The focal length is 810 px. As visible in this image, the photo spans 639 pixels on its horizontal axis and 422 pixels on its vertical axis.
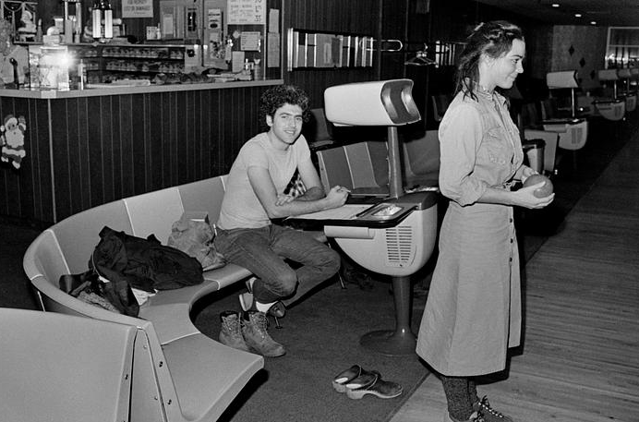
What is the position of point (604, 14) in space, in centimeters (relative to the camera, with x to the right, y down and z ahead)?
(615, -424, 1739)

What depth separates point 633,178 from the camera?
34.8 feet

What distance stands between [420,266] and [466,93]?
1246 mm

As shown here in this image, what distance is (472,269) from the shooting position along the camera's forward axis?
2.97 m

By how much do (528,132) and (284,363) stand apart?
22.0 feet

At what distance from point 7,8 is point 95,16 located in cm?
150

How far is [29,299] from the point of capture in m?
4.77

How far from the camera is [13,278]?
5.17 metres

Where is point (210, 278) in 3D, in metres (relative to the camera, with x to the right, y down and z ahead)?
(-0.54, 0.33, 3.94)

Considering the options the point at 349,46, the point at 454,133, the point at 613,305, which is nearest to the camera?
the point at 454,133

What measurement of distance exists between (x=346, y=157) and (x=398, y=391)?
2504 mm

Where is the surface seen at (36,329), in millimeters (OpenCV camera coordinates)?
(-722, 302, 2053)

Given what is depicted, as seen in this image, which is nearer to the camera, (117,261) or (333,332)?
(117,261)

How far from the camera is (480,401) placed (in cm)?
338

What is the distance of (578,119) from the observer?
10.6 meters

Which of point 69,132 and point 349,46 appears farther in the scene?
point 349,46

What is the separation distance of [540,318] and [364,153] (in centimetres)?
195

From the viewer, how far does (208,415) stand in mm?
2535

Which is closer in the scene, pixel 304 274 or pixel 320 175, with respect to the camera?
pixel 304 274

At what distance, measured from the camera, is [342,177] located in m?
5.68

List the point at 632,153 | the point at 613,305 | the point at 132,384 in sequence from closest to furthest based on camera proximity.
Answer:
the point at 132,384 → the point at 613,305 → the point at 632,153

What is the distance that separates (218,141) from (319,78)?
2311 mm

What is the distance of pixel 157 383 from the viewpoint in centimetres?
231
